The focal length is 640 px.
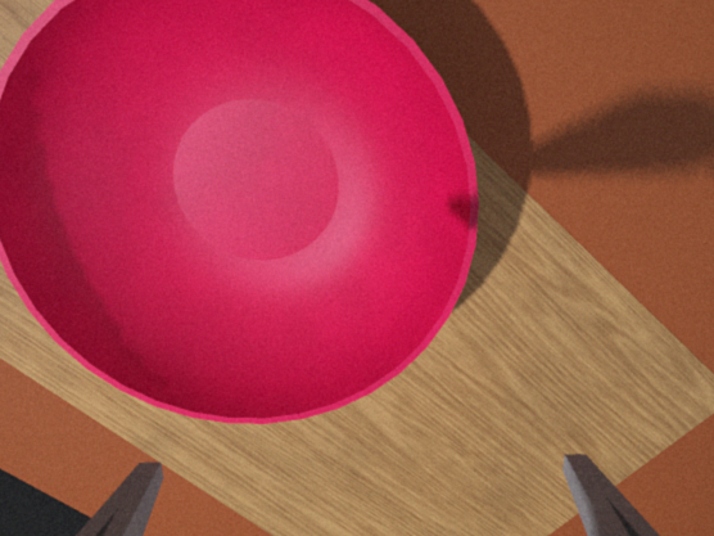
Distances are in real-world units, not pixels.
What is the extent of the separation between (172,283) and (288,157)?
0.260 feet

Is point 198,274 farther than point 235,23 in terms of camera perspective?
Yes

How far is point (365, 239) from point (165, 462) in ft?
0.57

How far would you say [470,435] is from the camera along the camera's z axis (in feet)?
1.11

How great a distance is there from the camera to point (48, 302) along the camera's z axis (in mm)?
259

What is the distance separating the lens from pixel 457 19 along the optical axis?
25.9 cm

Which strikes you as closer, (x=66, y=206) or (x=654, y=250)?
(x=66, y=206)

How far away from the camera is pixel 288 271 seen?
299mm

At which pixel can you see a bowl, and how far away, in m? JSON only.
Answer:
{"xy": [229, 187], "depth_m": 0.285}

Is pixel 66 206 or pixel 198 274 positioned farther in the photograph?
pixel 198 274

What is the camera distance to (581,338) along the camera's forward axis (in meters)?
0.32

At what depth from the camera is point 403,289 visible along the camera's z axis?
275mm

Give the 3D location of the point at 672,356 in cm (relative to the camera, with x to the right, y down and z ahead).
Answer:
(15.9, 4.5, 31.8)

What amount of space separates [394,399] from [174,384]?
114 millimetres

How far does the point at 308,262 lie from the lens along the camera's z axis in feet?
0.97

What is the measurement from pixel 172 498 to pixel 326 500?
8.7 cm

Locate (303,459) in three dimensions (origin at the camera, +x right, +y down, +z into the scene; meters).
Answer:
(-0.029, 0.104, 0.348)

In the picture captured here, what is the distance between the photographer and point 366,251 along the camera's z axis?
0.29 metres
